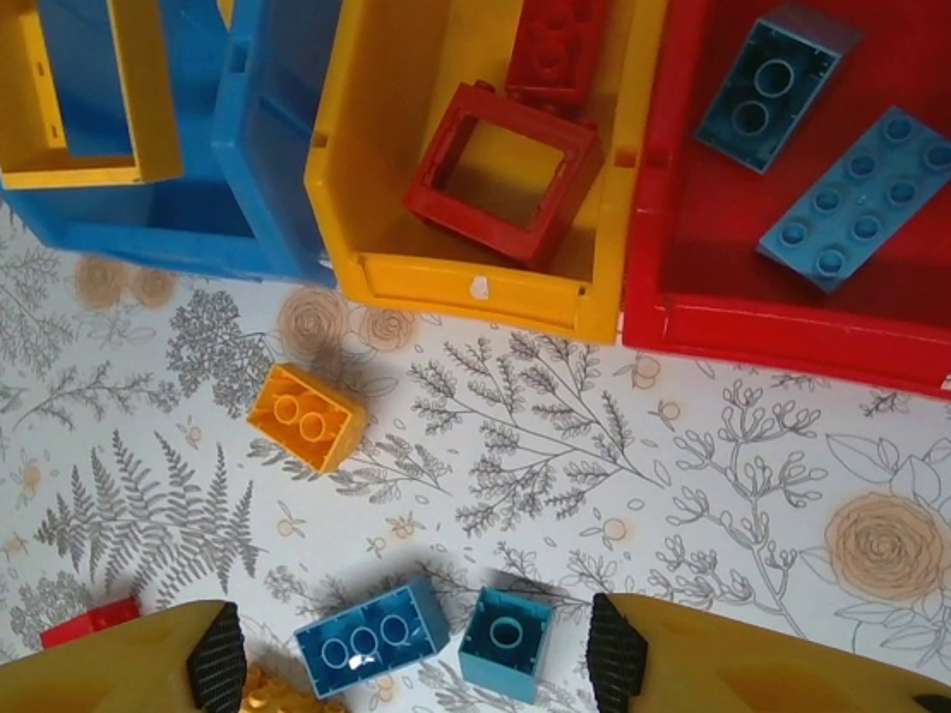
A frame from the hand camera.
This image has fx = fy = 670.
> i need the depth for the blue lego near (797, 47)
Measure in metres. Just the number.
0.233
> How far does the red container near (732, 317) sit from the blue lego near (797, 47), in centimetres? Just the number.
9.9
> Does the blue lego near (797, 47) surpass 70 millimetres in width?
No.
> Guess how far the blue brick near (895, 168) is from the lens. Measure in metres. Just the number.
0.234
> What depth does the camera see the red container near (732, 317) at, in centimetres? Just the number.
23.0
